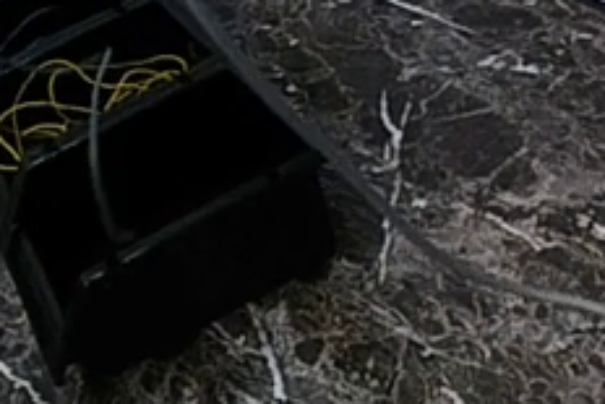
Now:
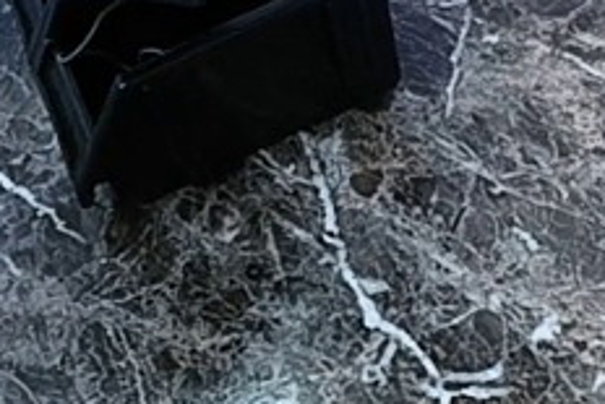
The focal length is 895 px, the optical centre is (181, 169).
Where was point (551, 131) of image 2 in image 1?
[475, 293]
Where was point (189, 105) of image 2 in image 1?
[146, 293]
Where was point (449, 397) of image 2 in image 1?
out of view
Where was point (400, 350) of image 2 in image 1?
out of view
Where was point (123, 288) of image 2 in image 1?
out of view
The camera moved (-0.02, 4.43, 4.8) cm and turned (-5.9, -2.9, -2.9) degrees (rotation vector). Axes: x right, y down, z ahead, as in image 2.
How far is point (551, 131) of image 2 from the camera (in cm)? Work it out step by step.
In image 1: (475, 293)
Lens distortion: too large to triangulate
Depth by eye ~ 39.2 cm
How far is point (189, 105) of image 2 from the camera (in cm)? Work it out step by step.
In image 1: (146, 293)
Lens distortion: small
With the camera's turn undone = (146, 293) rotated by (5.9, 2.9, 2.9) degrees = (188, 199)
Disparity in y = 199 - 105 = 94 px
Pixels from centre = 199 - 169 = 30 px
Depth = (focal length * move down - pixels from centre * move ahead) / disparity = (895 * 4.43 - 30 * 4.8) / 94 = (3964.85 - 144) / 94 = 3820.85 / 94 = 40.6 cm
